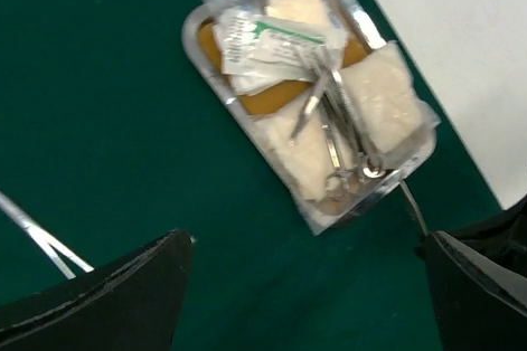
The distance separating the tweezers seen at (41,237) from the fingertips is 30.9 cm.
